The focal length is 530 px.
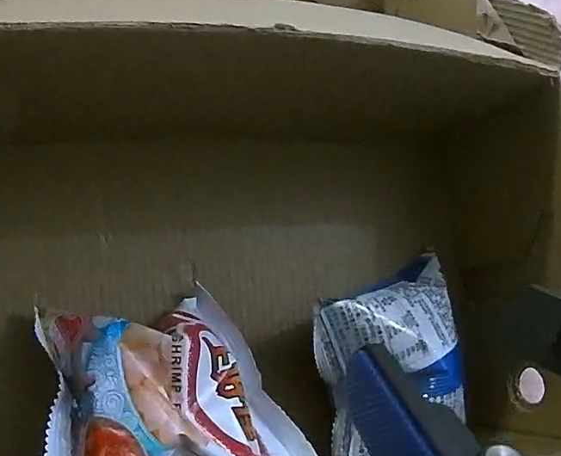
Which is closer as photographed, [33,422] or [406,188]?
[33,422]

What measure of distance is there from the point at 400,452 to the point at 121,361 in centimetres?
11.0

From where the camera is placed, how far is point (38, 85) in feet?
0.562

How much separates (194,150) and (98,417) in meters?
0.142

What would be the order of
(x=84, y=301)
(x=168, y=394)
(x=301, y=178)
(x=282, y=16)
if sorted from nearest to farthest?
1. (x=168, y=394)
2. (x=282, y=16)
3. (x=84, y=301)
4. (x=301, y=178)

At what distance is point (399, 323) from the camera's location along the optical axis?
22.8 centimetres

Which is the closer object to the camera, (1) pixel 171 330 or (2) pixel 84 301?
(1) pixel 171 330

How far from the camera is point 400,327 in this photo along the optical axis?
228 mm

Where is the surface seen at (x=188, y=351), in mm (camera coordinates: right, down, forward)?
(-31, 43, 181)

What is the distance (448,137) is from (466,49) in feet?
0.323

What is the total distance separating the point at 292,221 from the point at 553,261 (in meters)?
0.139

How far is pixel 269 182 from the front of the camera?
0.884 ft

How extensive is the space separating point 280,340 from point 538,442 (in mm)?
151

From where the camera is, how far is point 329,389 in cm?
25.0

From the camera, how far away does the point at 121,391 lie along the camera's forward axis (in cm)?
16.3

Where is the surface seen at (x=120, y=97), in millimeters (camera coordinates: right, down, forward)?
(-61, -51, 197)

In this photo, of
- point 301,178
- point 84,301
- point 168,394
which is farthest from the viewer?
point 301,178

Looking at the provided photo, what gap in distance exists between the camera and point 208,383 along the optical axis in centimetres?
18.0

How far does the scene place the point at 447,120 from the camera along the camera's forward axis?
0.279 metres

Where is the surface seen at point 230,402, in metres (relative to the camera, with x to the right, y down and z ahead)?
(-0.016, 0.062, 0.182)

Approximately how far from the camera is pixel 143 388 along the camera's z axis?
16.4cm

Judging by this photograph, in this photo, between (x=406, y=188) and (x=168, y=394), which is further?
(x=406, y=188)

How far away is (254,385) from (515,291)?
157 mm
